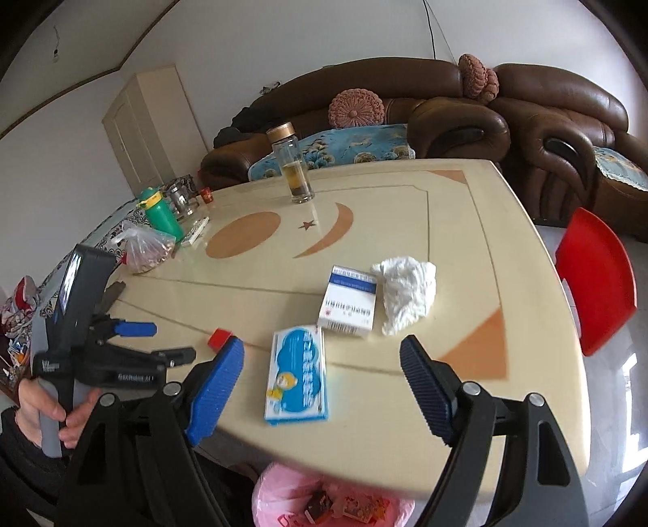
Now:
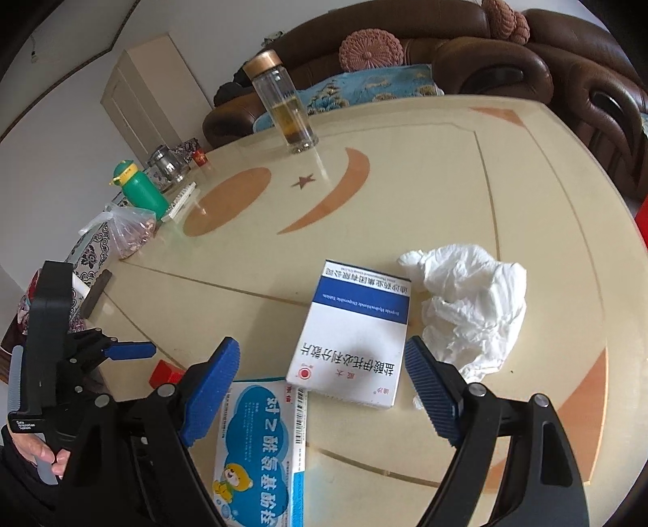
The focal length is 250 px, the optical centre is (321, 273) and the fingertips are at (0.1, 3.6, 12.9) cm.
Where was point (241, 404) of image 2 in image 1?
[286, 340]
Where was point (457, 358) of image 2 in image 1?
[400, 304]
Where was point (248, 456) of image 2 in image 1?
[293, 366]
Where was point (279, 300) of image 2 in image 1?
[301, 293]
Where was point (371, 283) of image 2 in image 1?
[357, 276]
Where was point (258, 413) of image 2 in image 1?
[299, 342]
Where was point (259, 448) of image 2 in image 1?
[300, 359]
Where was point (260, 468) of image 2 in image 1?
[302, 370]
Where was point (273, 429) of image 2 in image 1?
[309, 348]
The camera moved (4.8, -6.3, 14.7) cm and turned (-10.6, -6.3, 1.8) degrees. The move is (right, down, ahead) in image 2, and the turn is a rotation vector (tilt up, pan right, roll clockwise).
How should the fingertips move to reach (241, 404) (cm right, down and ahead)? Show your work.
Match in image 1: (286, 340)
Lens distortion: too large to triangulate
Depth ≈ 14.4 cm
Right of the camera ≈ -5.3 cm
Down from the camera ≈ 8.7 cm
From the fingertips = (right, down, depth) - fingertips = (-5.3, 8.7, 14.4) - (0.1, 3.6, 12.9) = (-5.4, 5.1, 1.5) cm
Would the fingertips close on that exact spot? no
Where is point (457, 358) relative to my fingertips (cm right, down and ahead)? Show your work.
Match in image 1: (400, 304)
Lens distortion: too large to triangulate
Depth ≈ 11.2 cm
Right of the camera ≈ 7.2 cm
Down from the camera ≈ 4.4 cm
From the fingertips = (right, down, depth) - fingertips = (7.2, 4.4, 11.2) - (0.1, 3.6, 12.9) = (7.1, 0.8, -1.7) cm
Would the fingertips close on that exact spot? no
